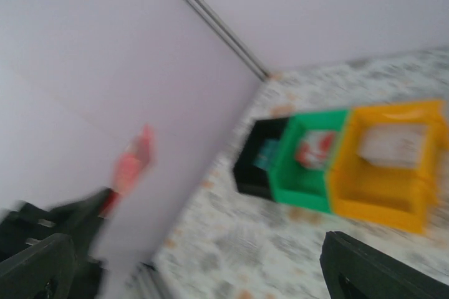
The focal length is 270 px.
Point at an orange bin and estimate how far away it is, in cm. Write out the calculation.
Pixel: (385, 195)
Edge pixels: (374, 221), (403, 103)
Span in pixels = sqrt((403 - 374)^2 + (221 - 103)^2) = 122 px
Real span ≈ 18.3 cm
Depth = focal length * real span / span in pixels = 270 * 18.3 / 122 = 40.5 cm
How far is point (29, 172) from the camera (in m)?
0.65
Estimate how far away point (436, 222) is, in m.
0.36
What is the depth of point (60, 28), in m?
0.63
